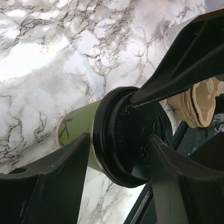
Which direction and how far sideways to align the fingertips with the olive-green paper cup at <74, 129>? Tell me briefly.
About 0.046 m left, I think.
